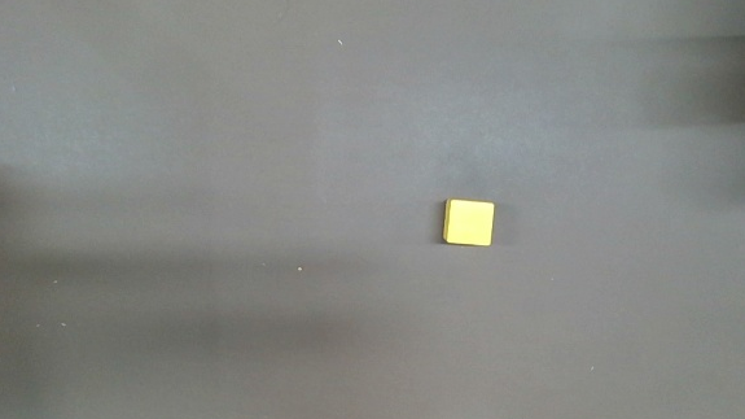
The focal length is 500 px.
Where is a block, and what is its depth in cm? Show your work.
Position in the image: (469, 222)
Opposite edges: (443, 220), (492, 224)
Size in the image = √((492 - 443)² + (224 - 220)²) = 49 px
Physical size ≈ 5.5 cm
Distance from the camera = focal length · physical size / size in the image = 500 · 5.5 / 49 = 56.1 cm
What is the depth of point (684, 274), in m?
0.618
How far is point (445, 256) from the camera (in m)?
0.619
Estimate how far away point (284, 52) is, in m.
0.590
